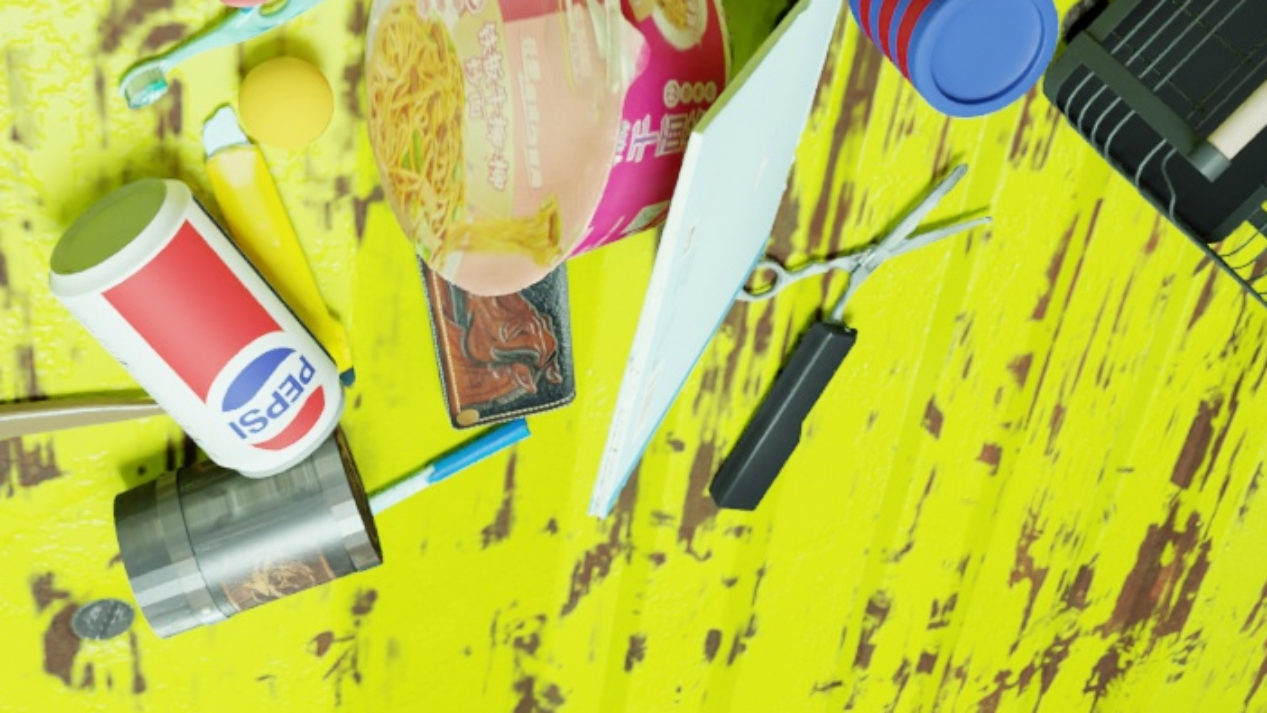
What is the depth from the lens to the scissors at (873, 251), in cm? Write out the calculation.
Opposite edges: (739, 292), (955, 186)
Actual span parallel to the image plane: about 13.0 cm
Apparent span = sqrt((955 - 739)^2 + (292 - 186)^2) = 241 px
Focal length: about 1660 px
Depth = focal length * actual span / apparent span = 1660 * 13.0 / 241 = 89.5 cm
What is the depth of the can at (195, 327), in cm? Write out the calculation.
Opposite edges: (91, 206), (304, 459)
Actual span parallel to the image plane: about 14.6 cm
Apparent span = sqrt((304 - 91)^2 + (459 - 206)^2) = 331 px
Depth = focal length * actual span / apparent span = 1660 * 14.6 / 331 = 73.2 cm
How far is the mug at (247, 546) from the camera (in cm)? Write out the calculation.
Opposite edges: (125, 570), (365, 490)
Actual span parallel to the image plane: about 12.6 cm
Apparent span = sqrt((365 - 125)^2 + (570 - 490)^2) = 253 px
Depth = focal length * actual span / apparent span = 1660 * 12.6 / 253 = 82.7 cm
